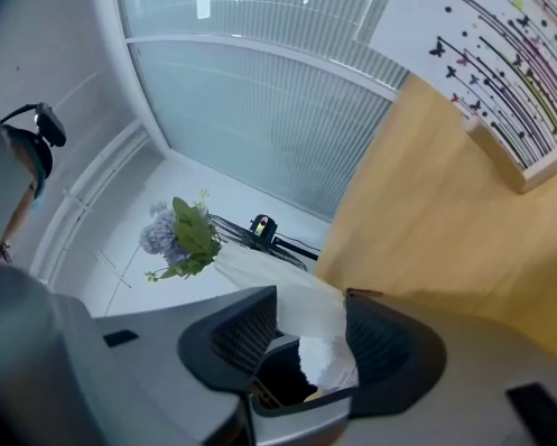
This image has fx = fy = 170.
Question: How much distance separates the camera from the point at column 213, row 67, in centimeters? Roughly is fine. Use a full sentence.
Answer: Measured from the camera, the point at column 213, row 67 is 62 cm away.

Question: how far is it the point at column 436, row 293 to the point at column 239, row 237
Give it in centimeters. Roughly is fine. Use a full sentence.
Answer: The 3D distance between the point at column 436, row 293 and the point at column 239, row 237 comes to 107 cm.

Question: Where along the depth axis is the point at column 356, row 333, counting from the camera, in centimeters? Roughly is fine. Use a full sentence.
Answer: Along the camera's viewing axis, the point at column 356, row 333 is 8 cm out.

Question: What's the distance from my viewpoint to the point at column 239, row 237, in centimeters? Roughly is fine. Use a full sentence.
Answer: Measured from the camera, the point at column 239, row 237 is 110 cm away.

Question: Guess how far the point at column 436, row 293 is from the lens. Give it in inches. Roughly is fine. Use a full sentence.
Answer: From where the picture was taken, the point at column 436, row 293 is about 4 in away.

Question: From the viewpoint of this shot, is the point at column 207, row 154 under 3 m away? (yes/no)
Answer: yes

